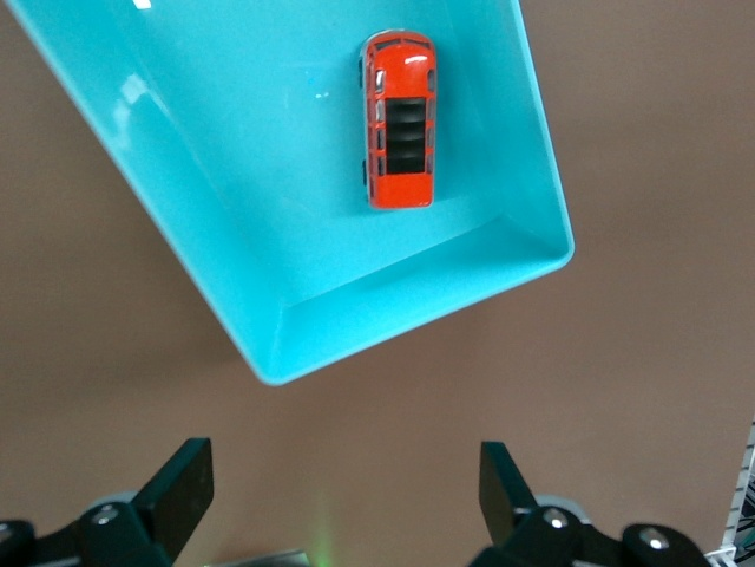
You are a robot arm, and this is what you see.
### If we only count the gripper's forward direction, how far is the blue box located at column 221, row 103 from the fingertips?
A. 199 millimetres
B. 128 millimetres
A. 199 millimetres

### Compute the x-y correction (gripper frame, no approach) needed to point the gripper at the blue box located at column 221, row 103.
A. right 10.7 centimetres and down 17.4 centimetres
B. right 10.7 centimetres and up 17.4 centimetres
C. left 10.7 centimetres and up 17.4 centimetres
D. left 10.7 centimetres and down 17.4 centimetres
C. left 10.7 centimetres and up 17.4 centimetres

